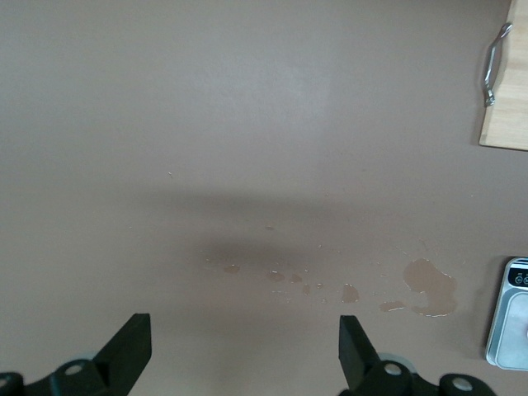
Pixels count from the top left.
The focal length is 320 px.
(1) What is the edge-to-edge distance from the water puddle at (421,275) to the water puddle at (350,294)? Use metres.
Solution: Around 0.082 m
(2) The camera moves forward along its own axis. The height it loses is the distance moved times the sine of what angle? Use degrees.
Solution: Around 79 deg
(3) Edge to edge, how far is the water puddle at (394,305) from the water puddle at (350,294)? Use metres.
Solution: Around 0.042 m
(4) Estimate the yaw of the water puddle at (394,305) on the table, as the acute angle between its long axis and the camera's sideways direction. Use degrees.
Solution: Around 9 deg
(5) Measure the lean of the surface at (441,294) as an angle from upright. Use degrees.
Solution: Around 90 deg
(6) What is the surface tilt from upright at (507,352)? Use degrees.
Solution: Around 89 deg
